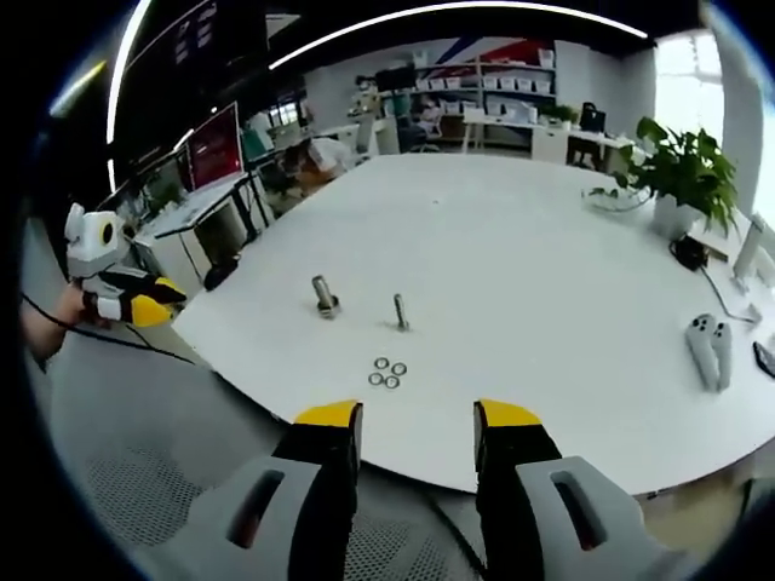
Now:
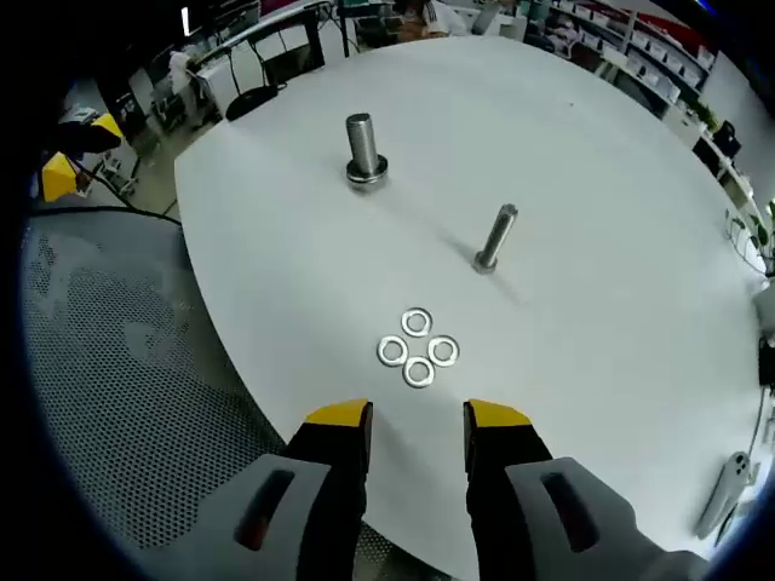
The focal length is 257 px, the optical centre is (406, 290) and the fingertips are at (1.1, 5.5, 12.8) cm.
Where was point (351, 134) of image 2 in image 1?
[317, 288]
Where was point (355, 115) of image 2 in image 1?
[315, 277]
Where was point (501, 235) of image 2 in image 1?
[402, 311]
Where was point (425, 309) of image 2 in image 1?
[384, 356]
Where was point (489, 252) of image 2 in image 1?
[402, 321]
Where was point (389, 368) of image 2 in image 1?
[376, 385]
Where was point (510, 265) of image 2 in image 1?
[417, 322]
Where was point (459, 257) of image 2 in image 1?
[389, 329]
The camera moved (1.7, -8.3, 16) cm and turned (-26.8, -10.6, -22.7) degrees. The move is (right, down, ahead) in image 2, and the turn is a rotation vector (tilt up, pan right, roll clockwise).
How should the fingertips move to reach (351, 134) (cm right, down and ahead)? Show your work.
Same point in image 1: (317, 288)
Lens distortion: noticeable, but triangulation still works here
With the camera's turn undone = (317, 288) rotated by (26.8, 10.6, 22.7) degrees = (392, 133)
Shift in x = 392 − 351 = 41 px
Pixels from centre = 392 − 406 = -14 px
Depth = (focal length × move right − pixels from centre × move ahead) / shift = (257 × 1.7 − (-14) × 16) / 41 = (436.9 − (-224)) / 41 = 660.9 / 41 = 16.1 cm
Right of the camera ≈ -4.0 cm
Down from the camera ≈ -11.5 cm
From the fingertips = (right, down, depth) − fingertips = (-4.0, -11.5, 16.1) − (1.1, 5.5, 12.8) = (-5.1, -17.0, 3.3) cm
Between the fingers? no
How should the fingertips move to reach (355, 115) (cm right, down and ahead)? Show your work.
Same point in image 1: (315, 277)
Lens distortion: too large to triangulate
Depth by eye ≈ 14.9 cm
Right of the camera ≈ -3.6 cm
Down from the camera ≈ -12.5 cm
From the fingertips = (right, down, depth) − fingertips = (-3.6, -12.5, 14.9) − (1.1, 5.5, 12.8) = (-4.7, -18.0, 2.1) cm
Between the fingers? no
